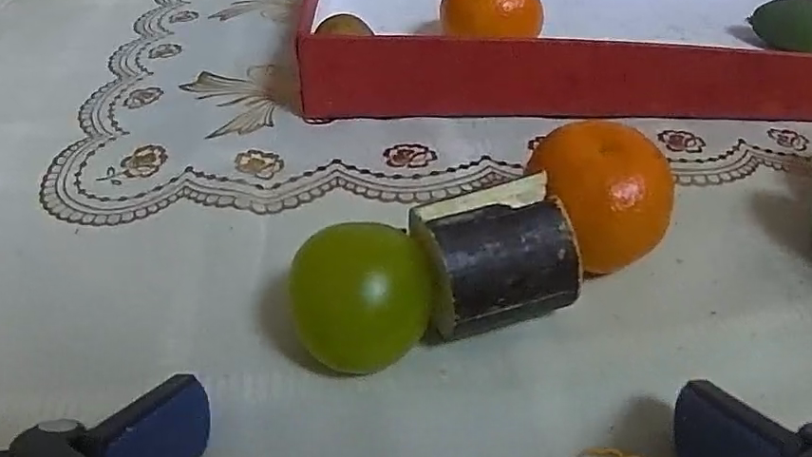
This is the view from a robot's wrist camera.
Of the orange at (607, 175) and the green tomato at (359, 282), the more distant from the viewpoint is the orange.
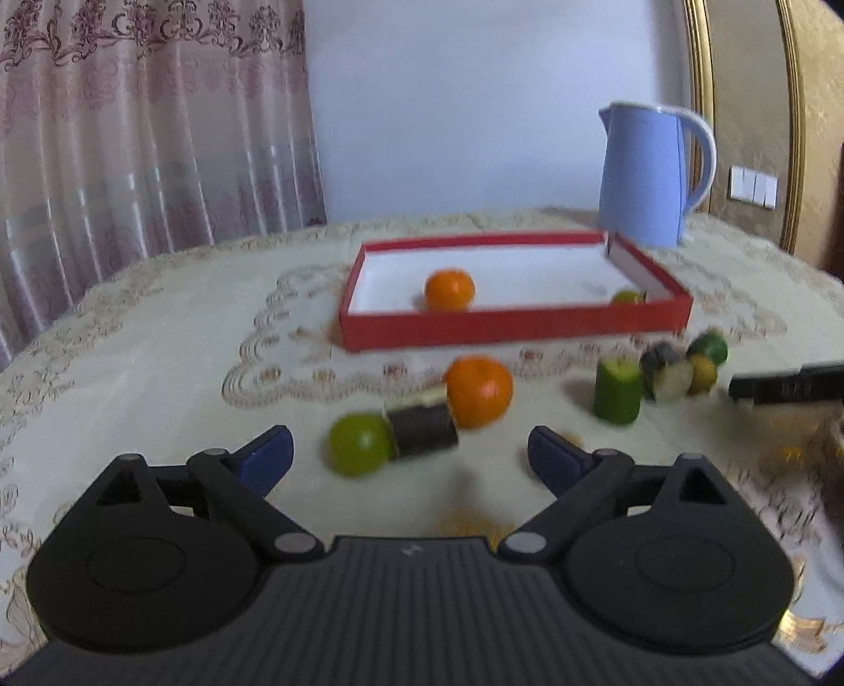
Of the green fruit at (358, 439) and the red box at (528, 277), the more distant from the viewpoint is the red box.
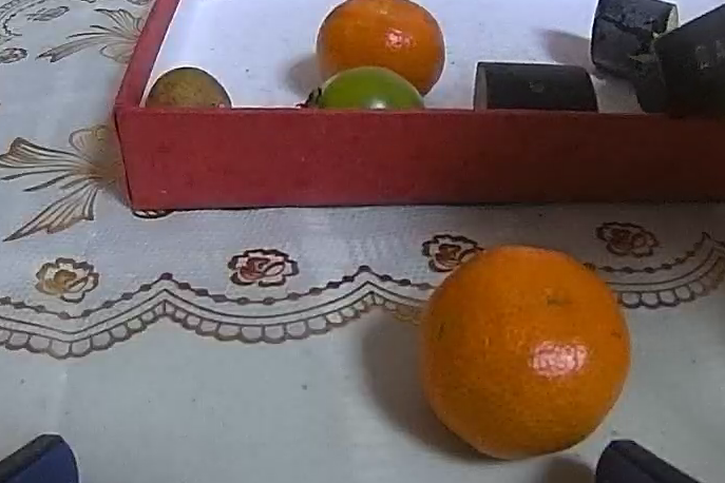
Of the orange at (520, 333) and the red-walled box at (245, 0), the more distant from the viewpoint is the red-walled box.
